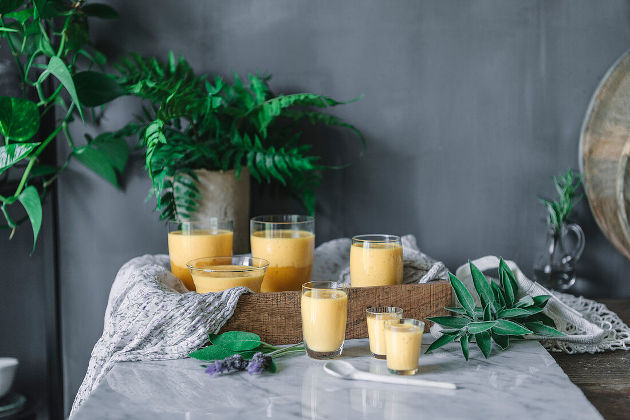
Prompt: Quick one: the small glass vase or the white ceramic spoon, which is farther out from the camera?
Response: Farther: the small glass vase

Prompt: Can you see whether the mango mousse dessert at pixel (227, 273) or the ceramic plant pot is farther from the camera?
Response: The ceramic plant pot is the farther one.

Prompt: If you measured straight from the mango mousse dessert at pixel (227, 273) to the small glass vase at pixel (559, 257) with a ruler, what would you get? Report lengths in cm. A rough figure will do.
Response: I get 62 cm.

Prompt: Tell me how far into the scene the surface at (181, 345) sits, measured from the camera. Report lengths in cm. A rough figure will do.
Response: The depth is 98 cm.

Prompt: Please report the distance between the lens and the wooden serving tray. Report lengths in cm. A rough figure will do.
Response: 104 cm.

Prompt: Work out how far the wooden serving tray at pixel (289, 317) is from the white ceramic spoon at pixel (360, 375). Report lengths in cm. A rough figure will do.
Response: Estimated: 15 cm.

